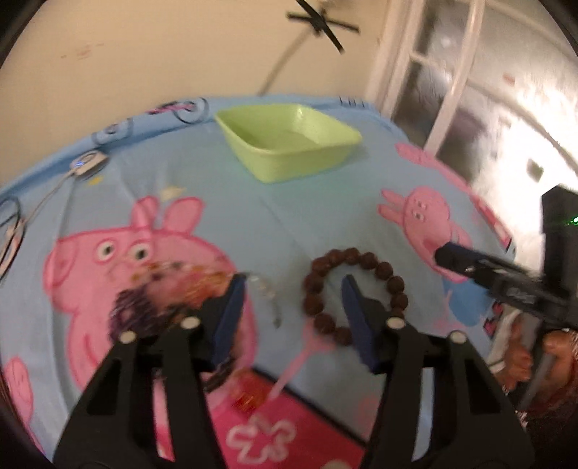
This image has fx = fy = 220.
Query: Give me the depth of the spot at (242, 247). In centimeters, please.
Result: 19.1 cm
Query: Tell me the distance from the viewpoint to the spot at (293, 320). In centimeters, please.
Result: 15.4 cm
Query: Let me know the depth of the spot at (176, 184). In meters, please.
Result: 0.236 m
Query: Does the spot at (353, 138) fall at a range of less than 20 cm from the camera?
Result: no
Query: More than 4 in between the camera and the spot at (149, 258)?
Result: yes
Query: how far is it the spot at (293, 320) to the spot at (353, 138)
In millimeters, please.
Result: 259 mm
